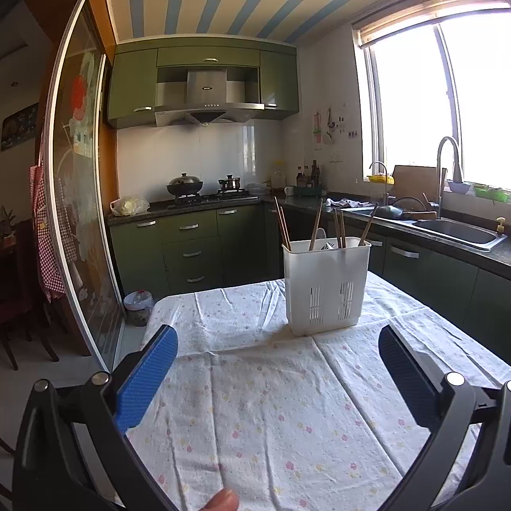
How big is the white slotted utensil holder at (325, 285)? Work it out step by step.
Actual size ≈ 16.5 cm
Edges: (326, 238), (330, 329)
Size in the image = √((330 − 326)² + (329 − 238)²) = 91 px
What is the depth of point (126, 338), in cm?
145.2
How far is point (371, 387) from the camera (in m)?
0.291
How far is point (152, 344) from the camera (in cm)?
8.8
